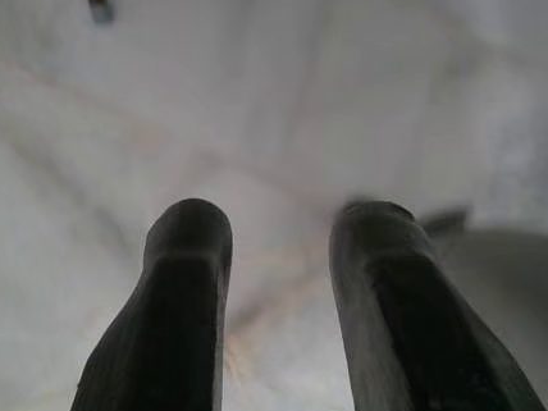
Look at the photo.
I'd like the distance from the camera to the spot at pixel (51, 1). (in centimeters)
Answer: I'd estimate 62.8 cm.
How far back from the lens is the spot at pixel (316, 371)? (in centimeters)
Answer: Depth: 63.6 cm.
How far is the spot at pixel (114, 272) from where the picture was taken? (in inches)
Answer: Somewhere near 25.3 in.
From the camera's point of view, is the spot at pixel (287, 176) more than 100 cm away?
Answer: no
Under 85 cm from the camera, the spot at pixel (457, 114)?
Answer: yes
